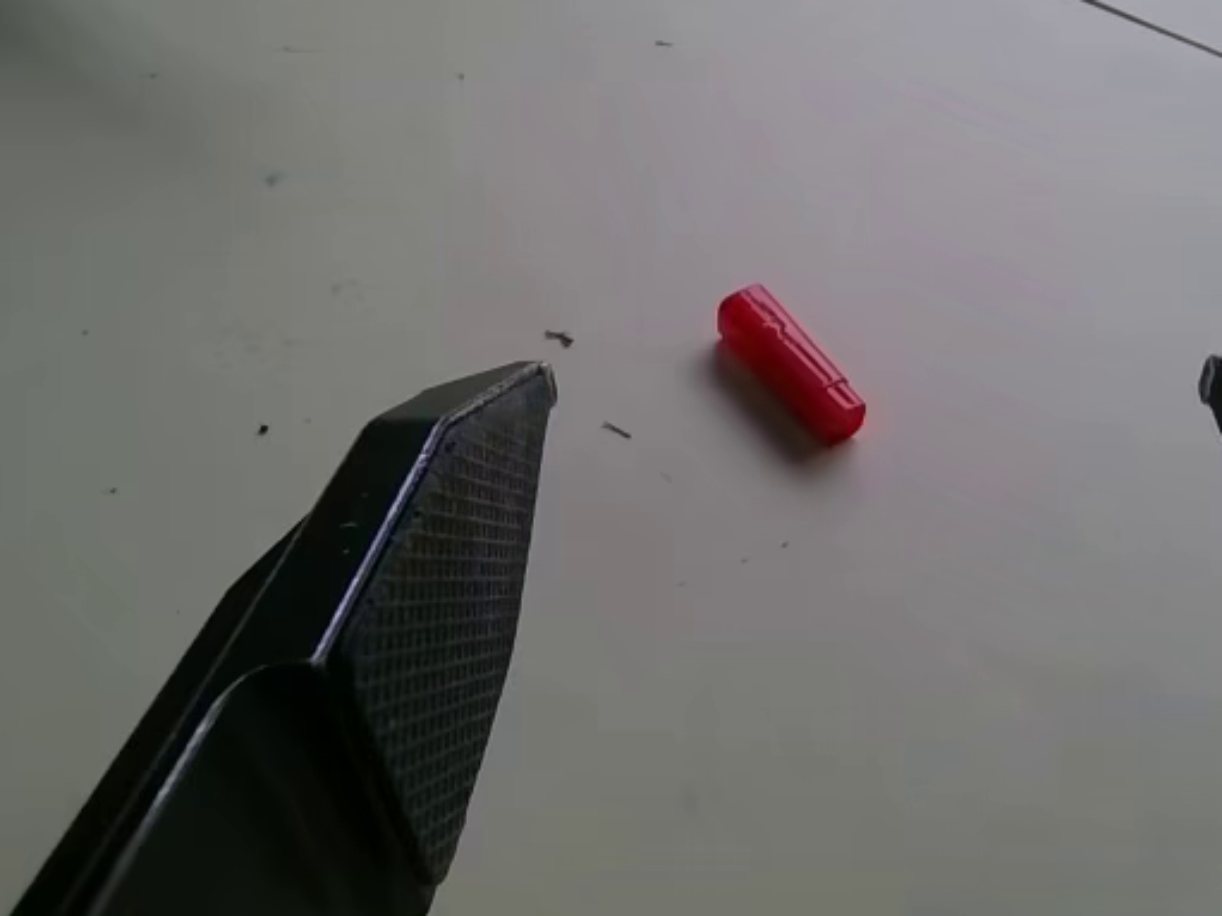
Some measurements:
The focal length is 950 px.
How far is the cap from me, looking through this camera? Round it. About 17 cm.
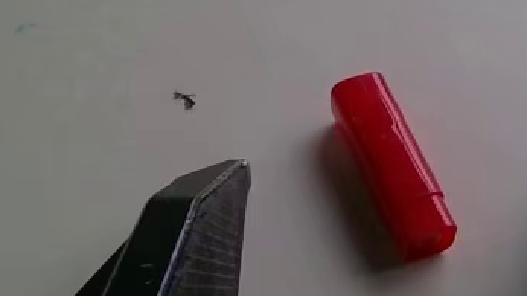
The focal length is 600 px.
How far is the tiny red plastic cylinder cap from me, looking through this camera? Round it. About 10 cm.
